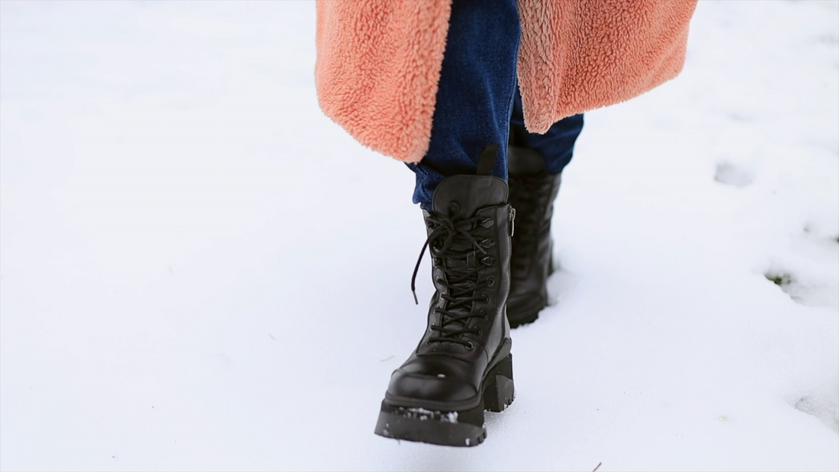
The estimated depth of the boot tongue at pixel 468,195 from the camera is 35.9 inches.
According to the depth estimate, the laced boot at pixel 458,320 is 37.3 inches from the camera.
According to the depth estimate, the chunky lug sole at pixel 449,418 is 33.6 inches from the camera.
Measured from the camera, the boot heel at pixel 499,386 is 37.8 inches away.
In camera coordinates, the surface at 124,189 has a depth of 56.4 inches.
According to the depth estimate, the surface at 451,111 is 34.3 inches from the camera.
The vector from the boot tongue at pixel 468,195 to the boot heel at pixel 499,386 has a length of 8.7 inches.
